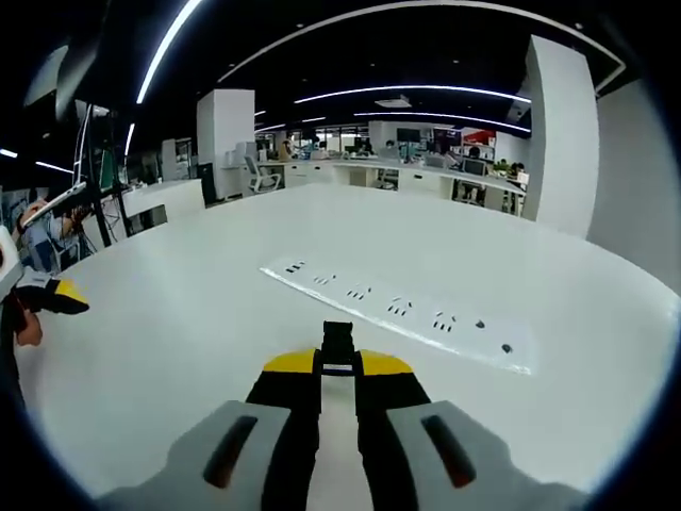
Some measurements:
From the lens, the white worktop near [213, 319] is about 17.7 centimeters away.
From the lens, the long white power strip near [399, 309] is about 19.4 centimeters away.
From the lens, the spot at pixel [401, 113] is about 450.1 centimeters away.
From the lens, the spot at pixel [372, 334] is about 16.7 centimeters away.
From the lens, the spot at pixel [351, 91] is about 389.6 centimeters away.
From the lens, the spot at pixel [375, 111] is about 449.1 centimeters away.
